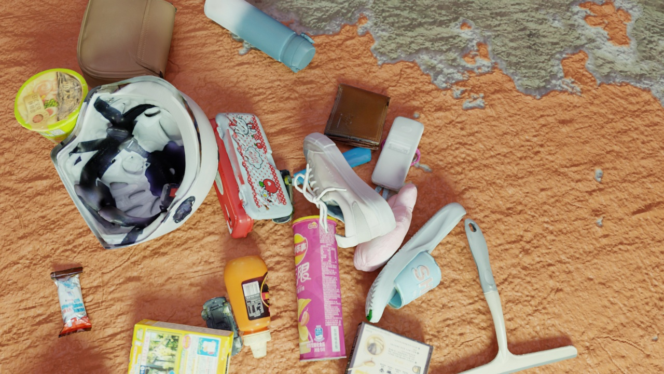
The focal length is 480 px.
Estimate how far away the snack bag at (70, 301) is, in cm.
71.9
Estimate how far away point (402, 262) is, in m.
0.696
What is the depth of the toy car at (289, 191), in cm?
78.8
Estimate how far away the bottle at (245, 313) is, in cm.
71.7
